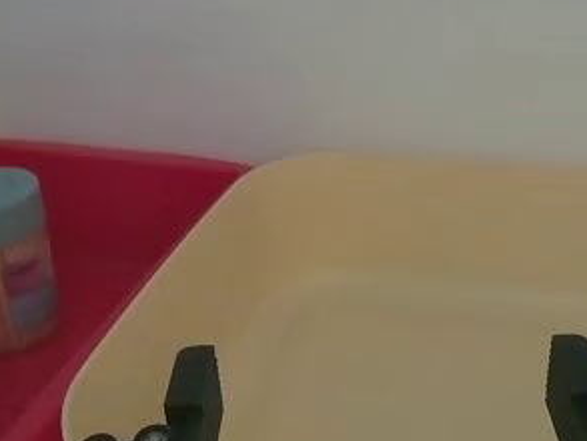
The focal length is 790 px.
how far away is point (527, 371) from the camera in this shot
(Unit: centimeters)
37.4
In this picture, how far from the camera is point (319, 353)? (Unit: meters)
0.393
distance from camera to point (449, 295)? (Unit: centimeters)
42.6
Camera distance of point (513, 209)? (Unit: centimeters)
40.2
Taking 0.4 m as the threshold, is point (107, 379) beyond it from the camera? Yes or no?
no
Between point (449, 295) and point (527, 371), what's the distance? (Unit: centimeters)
6.7
